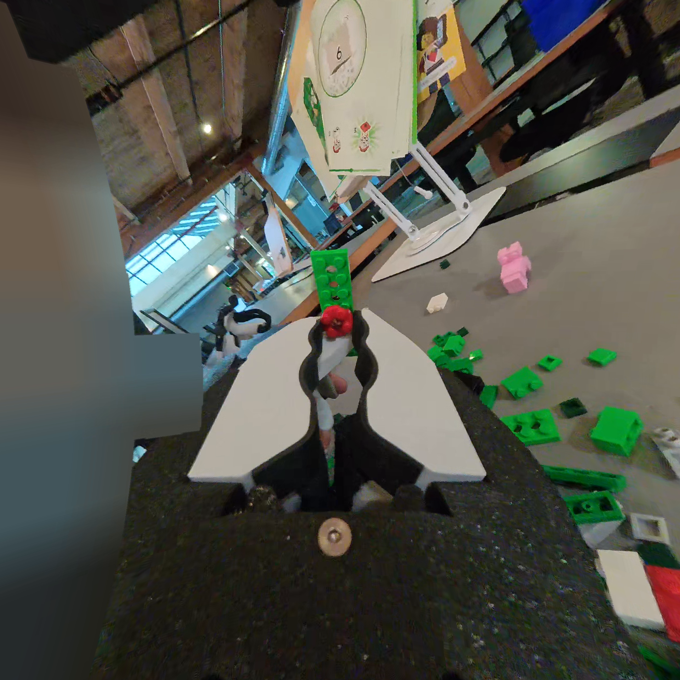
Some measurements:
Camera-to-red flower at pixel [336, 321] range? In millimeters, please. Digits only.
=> 137
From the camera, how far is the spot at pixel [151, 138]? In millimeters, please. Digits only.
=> 4159
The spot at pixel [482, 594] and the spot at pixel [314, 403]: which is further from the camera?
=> spot at pixel [314, 403]
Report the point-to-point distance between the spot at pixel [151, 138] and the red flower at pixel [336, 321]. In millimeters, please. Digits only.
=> 5683
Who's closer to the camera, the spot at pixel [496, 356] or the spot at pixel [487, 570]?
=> spot at pixel [487, 570]
